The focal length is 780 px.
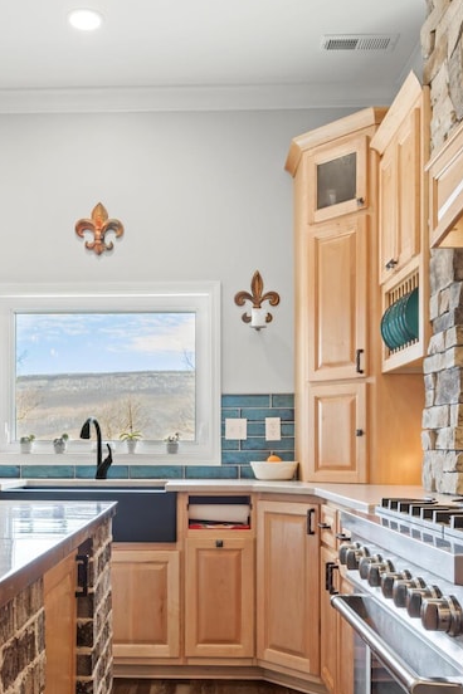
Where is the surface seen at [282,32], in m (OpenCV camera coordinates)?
(0.22, -1.41, 3.73)

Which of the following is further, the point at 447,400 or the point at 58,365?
the point at 58,365

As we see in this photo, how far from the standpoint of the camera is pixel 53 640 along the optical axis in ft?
5.26

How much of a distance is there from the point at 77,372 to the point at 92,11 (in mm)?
1754

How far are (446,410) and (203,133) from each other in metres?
2.29

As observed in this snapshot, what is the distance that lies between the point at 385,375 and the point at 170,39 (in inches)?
71.6

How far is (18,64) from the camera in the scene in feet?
12.9

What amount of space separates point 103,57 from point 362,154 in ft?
4.37

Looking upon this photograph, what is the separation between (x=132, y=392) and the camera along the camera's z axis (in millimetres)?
4213

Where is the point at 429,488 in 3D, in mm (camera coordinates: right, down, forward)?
(700, 506, 2809)

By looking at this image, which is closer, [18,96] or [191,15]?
[191,15]

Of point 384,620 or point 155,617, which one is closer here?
point 384,620

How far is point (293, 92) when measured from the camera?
13.9ft

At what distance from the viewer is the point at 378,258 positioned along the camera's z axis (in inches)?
141

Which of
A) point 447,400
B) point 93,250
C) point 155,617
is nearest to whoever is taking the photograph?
point 447,400

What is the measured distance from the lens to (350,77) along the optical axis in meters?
4.17

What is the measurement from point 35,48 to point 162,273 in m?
1.23

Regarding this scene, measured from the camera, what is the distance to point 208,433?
4134mm

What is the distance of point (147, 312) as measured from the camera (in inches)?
167

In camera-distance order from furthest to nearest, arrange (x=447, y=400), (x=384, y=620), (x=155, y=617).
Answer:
(x=155, y=617) → (x=447, y=400) → (x=384, y=620)

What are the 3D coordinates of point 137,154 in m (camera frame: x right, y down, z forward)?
(-0.50, -1.02, 4.27)

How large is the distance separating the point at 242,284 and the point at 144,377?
72cm

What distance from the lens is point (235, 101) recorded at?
427 centimetres
